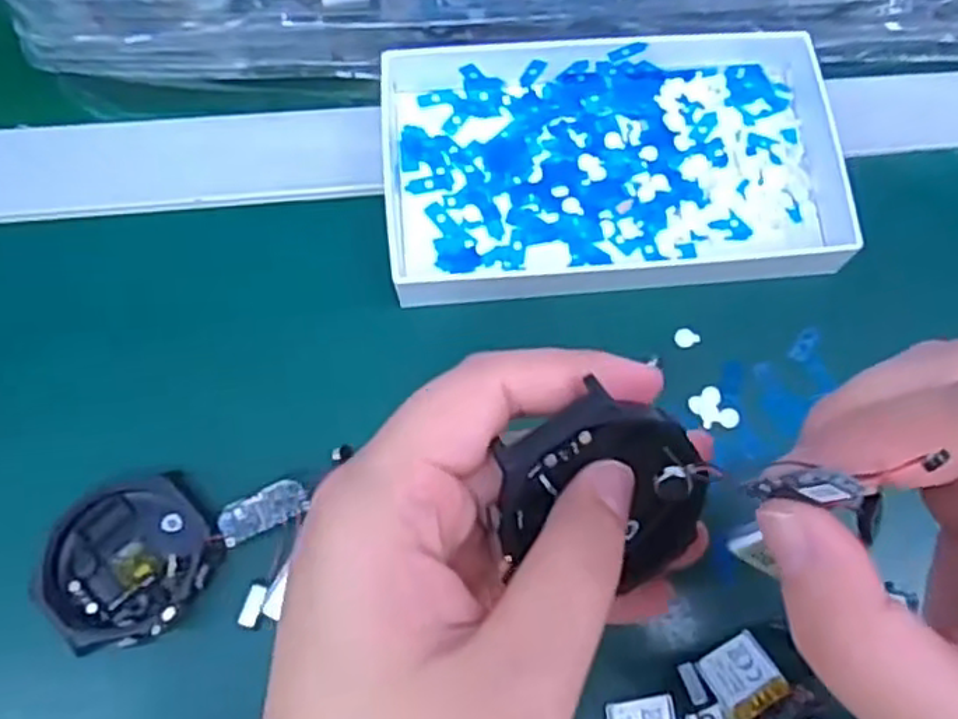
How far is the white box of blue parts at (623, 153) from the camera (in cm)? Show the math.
Edge pixels: (383, 179), (839, 144)
Actual size ~ 18.4 cm
Size in pixels = sqrt((839 - 383)**2 + (179 - 144)**2) = 457 px
Focal length ~ 830 px
Distance from the camera = focal length * actual size / size in pixels = 830 * 18.4 / 457 = 33.4 cm
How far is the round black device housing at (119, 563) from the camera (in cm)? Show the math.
Edge pixels: (51, 621), (208, 509)
Actual size ~ 6.3 cm
Size in pixels = sqrt((208 - 51)**2 + (621 - 509)**2) = 193 px
Distance from the camera = focal length * actual size / size in pixels = 830 * 6.3 / 193 = 27.1 cm
